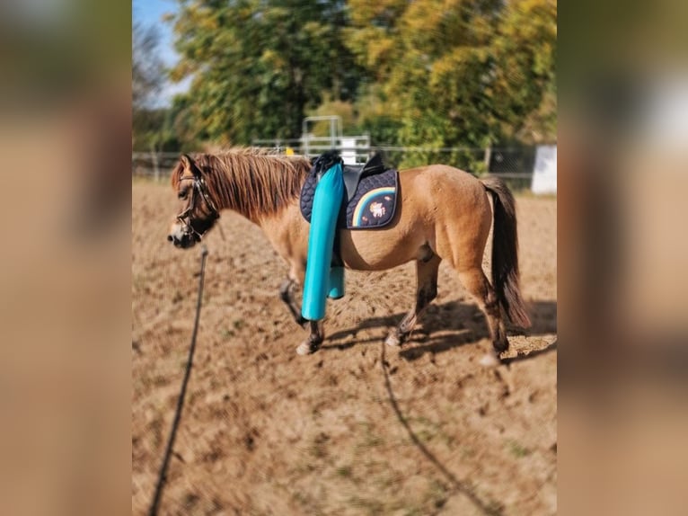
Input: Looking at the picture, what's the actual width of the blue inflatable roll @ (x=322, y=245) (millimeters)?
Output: 132 millimeters
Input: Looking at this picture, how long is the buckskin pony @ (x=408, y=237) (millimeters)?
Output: 2007 millimeters
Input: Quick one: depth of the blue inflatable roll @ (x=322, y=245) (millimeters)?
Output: 2917 millimeters
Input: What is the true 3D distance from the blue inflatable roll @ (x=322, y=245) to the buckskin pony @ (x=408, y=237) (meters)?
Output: 0.483 meters
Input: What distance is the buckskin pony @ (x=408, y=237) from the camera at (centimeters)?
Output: 295.3 centimeters
